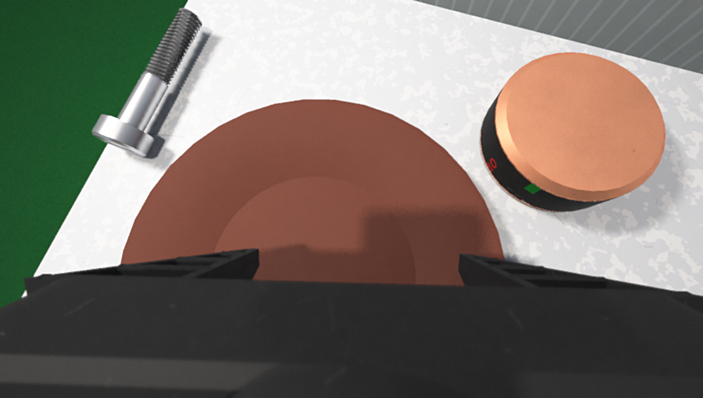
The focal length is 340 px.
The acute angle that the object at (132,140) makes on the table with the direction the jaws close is 71°.
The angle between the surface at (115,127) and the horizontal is 20°.
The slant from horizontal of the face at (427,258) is 21°.
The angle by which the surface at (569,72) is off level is 0°.
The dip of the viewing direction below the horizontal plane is 76°.
